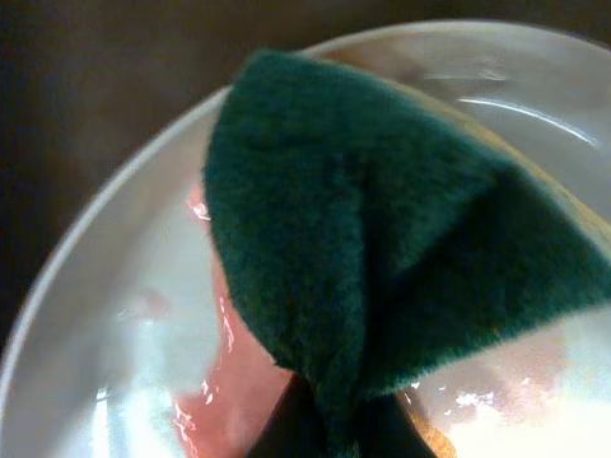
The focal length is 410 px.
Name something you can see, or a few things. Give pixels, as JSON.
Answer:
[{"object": "green sponge", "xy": [379, 255]}]

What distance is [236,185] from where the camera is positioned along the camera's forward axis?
97mm

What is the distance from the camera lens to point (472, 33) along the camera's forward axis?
0.299ft

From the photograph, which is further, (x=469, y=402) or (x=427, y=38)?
(x=469, y=402)

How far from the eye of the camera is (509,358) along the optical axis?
11.0 centimetres

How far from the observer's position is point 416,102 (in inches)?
3.88

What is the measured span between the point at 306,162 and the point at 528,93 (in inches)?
2.34

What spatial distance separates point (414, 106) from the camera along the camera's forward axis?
0.322ft

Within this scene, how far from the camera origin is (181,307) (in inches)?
4.21

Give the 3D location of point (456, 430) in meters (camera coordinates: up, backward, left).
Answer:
(-0.058, -0.114, -0.043)

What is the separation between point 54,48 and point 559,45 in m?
0.11

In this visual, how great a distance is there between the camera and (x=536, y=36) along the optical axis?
9.2 centimetres

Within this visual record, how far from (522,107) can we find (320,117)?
0.05 meters

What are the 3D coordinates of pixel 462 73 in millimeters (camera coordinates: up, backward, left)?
(38, -97, -38)

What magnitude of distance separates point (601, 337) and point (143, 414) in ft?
0.43

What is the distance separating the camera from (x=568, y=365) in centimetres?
11.2
